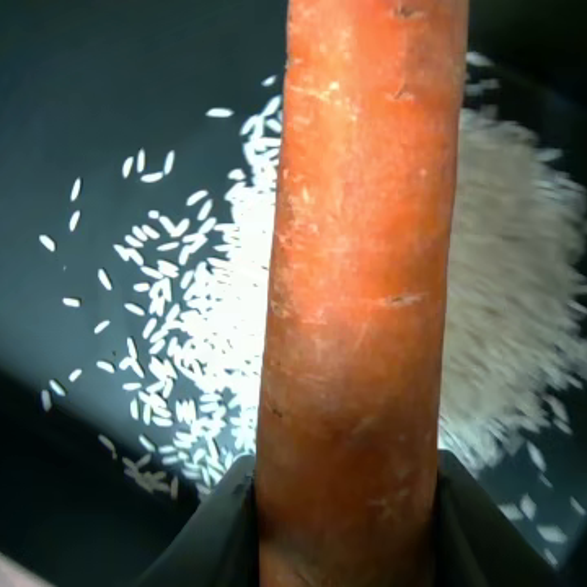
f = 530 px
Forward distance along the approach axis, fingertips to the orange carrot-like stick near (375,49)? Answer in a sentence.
For the fingertips to be even with the orange carrot-like stick near (375,49), the arm must advance 0.2in.
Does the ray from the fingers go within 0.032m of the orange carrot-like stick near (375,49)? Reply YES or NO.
NO
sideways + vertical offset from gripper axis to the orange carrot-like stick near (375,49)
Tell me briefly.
You'd move 0.2in to the right and 2.8in up.
